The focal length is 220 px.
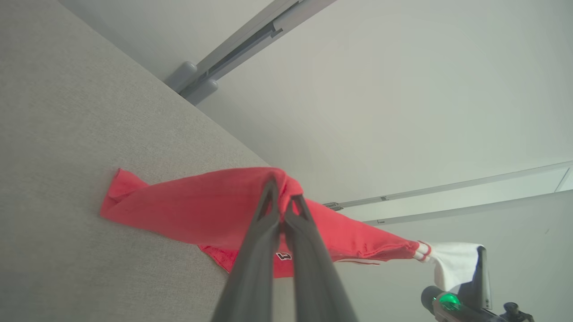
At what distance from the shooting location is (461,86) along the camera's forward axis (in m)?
0.566

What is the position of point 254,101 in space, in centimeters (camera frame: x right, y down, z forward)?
(-10.2, -17.9, 74.1)

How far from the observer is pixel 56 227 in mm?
210

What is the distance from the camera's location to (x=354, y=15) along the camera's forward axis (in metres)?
0.480

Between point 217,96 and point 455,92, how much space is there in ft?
2.272

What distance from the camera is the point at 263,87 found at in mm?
687

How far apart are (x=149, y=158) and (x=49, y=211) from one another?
11.9cm

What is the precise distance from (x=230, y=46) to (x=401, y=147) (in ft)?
2.140

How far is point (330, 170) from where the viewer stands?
995 millimetres

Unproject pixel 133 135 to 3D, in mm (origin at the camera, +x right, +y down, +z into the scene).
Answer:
(-203, -27, 295)

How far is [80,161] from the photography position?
0.239m

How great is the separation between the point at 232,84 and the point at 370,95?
1.358 feet

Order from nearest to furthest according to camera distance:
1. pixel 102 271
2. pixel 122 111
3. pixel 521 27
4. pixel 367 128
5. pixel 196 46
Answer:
1. pixel 102 271
2. pixel 122 111
3. pixel 521 27
4. pixel 196 46
5. pixel 367 128

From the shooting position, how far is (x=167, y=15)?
1.745ft

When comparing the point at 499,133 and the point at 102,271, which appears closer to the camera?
the point at 102,271

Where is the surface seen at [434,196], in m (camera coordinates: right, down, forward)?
(0.662, 0.181, 0.977)

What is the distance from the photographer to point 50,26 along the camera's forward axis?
0.789 ft

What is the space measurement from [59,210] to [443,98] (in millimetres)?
799

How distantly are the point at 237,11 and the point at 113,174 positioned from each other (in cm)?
43.5

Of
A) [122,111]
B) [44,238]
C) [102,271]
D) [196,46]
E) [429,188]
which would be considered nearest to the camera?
[44,238]

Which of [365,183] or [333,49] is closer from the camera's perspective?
[333,49]

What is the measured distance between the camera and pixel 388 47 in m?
0.522

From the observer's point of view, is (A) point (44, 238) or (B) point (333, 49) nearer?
(A) point (44, 238)
